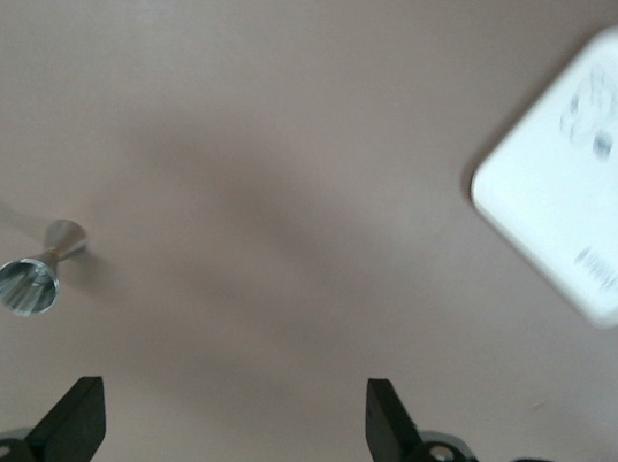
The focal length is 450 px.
Robot, is the jigger at (25, 285) under 520 mm from your finger tips? (yes/no)
yes
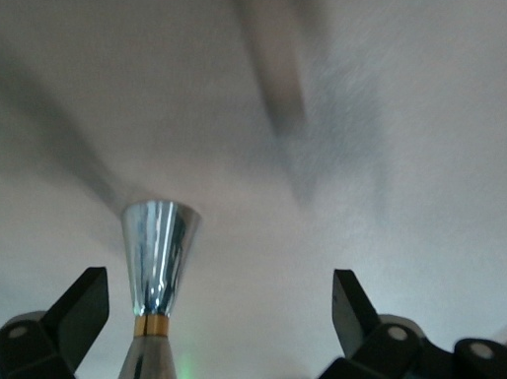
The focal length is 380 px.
Robot, is the jigger at (159, 226) under 20 mm from your finger tips? (yes/no)
no
